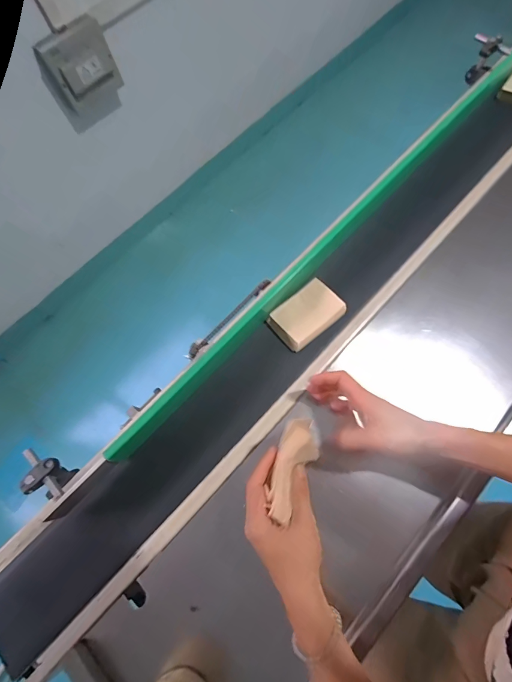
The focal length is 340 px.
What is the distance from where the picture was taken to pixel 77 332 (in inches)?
57.37

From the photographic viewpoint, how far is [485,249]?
82.3 cm

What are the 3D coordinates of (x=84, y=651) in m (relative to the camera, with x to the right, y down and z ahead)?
(-0.205, 0.372, 0.404)

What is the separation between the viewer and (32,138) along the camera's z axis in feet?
3.578

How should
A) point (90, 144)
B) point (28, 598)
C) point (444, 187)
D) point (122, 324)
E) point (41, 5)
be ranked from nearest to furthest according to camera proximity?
point (28, 598) → point (444, 187) → point (41, 5) → point (90, 144) → point (122, 324)

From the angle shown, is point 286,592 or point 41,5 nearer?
point 286,592

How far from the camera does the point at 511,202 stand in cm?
73.4

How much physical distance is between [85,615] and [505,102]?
111.2 centimetres

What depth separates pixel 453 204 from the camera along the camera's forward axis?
2.719 ft

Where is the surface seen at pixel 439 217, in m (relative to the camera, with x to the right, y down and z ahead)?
(0.479, -0.321, 0.872)

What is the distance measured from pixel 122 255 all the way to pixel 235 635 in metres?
1.223

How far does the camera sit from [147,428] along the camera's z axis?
18.11 inches

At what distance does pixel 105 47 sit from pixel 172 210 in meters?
0.512

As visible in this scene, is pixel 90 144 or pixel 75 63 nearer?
pixel 75 63

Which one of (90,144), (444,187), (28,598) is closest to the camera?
(28,598)

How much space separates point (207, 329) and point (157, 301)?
0.765 feet

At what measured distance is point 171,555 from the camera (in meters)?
0.459

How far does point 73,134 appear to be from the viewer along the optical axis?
1152 mm

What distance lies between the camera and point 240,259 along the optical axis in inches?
55.57

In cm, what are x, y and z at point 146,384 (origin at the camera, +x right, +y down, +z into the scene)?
(-48.6, 19.3, 149.8)

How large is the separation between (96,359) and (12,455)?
552 millimetres

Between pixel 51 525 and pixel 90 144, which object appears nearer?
pixel 51 525

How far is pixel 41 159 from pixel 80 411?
1.034 m
